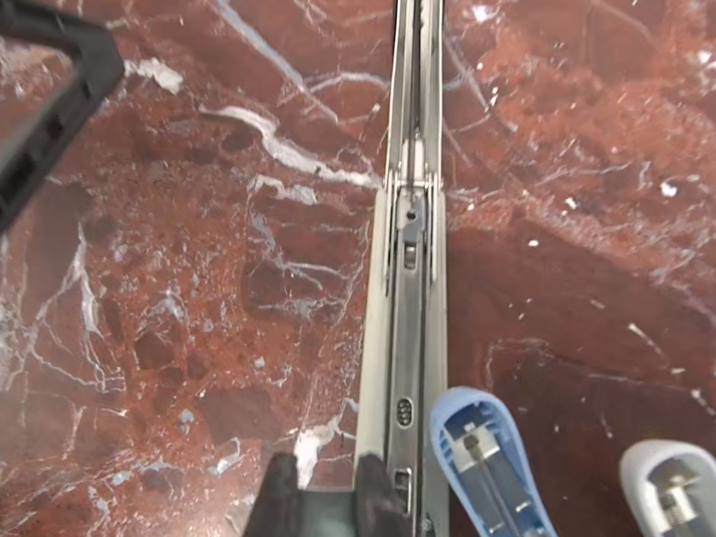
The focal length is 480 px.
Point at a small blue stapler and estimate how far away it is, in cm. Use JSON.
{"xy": [504, 495], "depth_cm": 16.2}
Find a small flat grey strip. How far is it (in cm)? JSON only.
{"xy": [331, 526], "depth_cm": 7.5}
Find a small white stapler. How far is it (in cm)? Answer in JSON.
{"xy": [687, 516], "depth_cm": 15.1}
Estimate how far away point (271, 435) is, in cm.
20.1
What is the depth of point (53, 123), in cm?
11.7
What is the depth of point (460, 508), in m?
0.182
